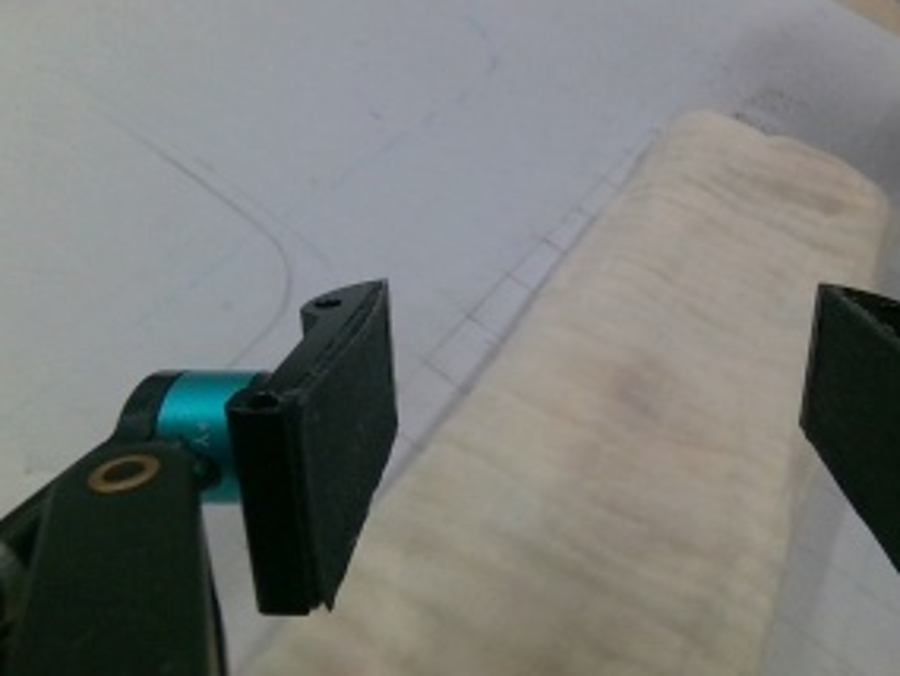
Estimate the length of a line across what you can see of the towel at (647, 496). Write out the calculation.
Physical size ≈ 8.3 cm
Edge pixels: (487, 372), (777, 597)
Size in pixels = √((777 - 487)² + (597 - 372)²) = 367 px
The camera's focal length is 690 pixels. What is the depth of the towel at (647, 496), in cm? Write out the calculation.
Distance = focal length · physical size / size in pixels = 690 · 8.3 / 367 = 15.6 cm
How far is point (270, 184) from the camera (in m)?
0.20
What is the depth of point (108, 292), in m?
0.17
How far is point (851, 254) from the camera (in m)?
0.21
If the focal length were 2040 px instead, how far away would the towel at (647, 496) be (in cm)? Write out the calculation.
Distance = focal length · physical size / size in pixels = 2040 · 8.3 / 367 = 46.1 cm
